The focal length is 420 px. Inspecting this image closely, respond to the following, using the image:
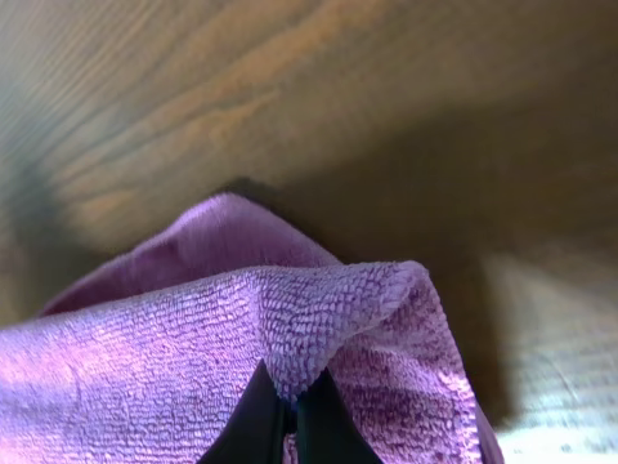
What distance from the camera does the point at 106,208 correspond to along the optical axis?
240 mm

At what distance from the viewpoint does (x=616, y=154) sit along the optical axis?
0.369 ft

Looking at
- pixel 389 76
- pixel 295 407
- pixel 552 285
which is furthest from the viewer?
pixel 389 76

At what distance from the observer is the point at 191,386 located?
14.3 cm

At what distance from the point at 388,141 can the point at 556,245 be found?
2.38 inches

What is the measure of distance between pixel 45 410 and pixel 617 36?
0.847ft

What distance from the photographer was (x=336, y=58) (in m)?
0.153

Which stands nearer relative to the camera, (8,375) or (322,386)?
(322,386)

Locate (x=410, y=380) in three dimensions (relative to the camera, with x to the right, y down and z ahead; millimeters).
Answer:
(27, 41, 115)

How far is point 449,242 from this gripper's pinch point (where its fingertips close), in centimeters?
7.3

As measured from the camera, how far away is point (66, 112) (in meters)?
0.256

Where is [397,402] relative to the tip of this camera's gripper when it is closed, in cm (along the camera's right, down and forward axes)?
(2.9, 1.3, 2.2)

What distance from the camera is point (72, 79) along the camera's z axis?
0.819 feet

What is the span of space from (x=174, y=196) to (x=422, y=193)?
12.4 cm

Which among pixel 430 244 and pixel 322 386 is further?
pixel 430 244

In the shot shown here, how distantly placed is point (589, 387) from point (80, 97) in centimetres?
28.2

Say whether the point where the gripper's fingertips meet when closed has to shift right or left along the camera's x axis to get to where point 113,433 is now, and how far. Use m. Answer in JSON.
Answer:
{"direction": "left", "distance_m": 0.072}

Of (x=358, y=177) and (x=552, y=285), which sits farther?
(x=358, y=177)

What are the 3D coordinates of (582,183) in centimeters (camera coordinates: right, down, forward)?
(7.4, -1.3, 11.7)

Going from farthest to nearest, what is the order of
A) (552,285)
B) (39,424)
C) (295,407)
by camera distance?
(39,424), (552,285), (295,407)

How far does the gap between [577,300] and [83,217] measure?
25.7cm

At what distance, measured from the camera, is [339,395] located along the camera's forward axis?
72mm

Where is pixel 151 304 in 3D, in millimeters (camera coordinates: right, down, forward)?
(-57, 26, 147)

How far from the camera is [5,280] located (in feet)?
1.066

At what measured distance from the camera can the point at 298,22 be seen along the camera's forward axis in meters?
0.161

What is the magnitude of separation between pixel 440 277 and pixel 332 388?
0.253 feet

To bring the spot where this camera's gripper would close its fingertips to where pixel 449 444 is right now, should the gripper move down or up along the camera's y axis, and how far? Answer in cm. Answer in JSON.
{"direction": "down", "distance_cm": 2.3}
